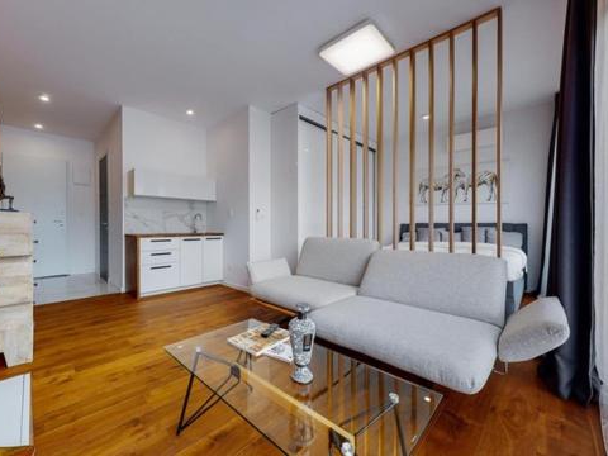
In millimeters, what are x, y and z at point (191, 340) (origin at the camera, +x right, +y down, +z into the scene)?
(-663, 647, 1499)

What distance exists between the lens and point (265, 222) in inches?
154

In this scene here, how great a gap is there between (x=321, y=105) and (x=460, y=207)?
283 centimetres

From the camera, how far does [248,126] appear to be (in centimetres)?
368

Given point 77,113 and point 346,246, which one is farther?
point 77,113

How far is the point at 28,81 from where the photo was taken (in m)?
2.63

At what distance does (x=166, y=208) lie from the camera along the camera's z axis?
404cm

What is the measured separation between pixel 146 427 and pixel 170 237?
267 cm

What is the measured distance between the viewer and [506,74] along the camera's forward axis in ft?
11.0

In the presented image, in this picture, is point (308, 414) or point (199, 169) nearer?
point (308, 414)

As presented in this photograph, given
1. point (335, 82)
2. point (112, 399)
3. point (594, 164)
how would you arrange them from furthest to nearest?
point (335, 82) → point (594, 164) → point (112, 399)

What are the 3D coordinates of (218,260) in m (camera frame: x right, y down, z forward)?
(-1.38, 0.51, 4.10)

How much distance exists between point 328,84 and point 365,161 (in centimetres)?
104

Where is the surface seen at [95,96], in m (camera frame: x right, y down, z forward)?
(-2.61, -1.62, 3.06)

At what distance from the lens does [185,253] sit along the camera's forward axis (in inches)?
145

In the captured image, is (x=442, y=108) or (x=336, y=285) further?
(x=442, y=108)

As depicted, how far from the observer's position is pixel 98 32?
205 centimetres

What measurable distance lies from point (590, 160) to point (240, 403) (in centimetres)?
221

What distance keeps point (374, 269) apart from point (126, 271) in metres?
3.26

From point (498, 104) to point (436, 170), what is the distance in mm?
3049

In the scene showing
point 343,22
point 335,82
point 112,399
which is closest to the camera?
point 112,399

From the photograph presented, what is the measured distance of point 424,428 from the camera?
1001 mm

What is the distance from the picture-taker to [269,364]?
1294mm
